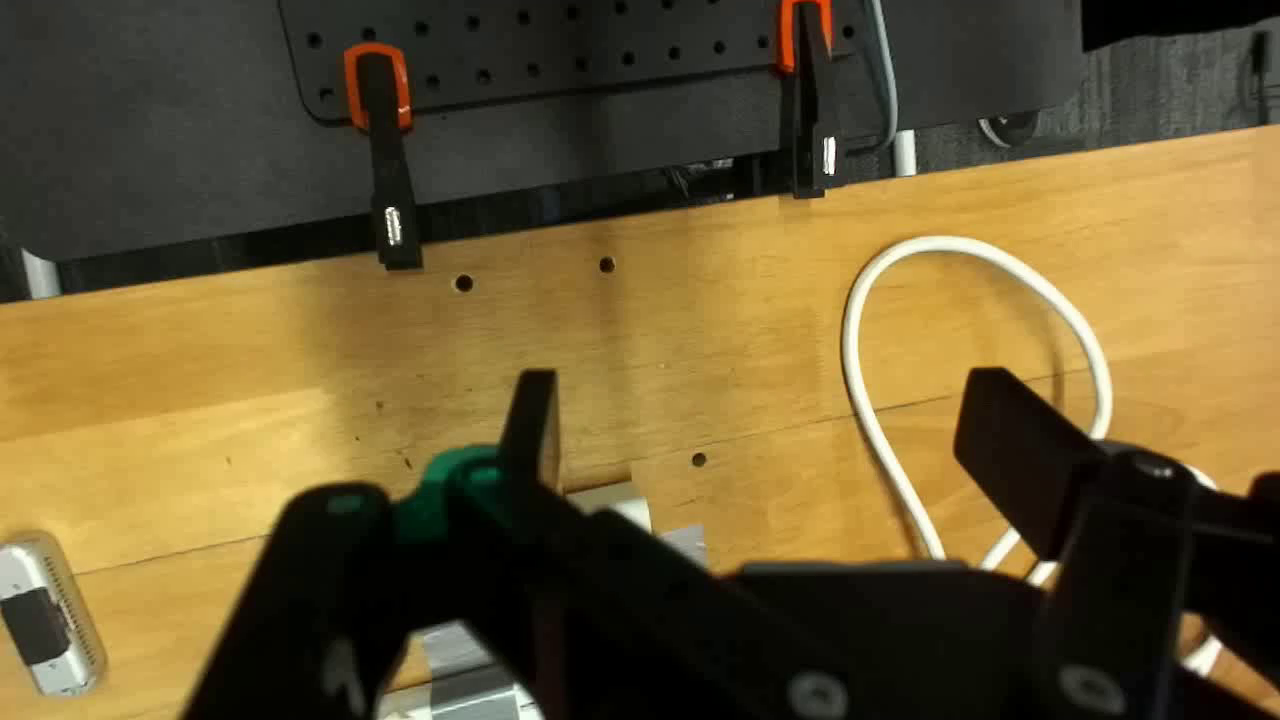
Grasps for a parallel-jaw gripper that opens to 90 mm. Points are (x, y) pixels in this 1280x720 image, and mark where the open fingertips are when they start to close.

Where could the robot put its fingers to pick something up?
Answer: [[983, 288], [1002, 237]]

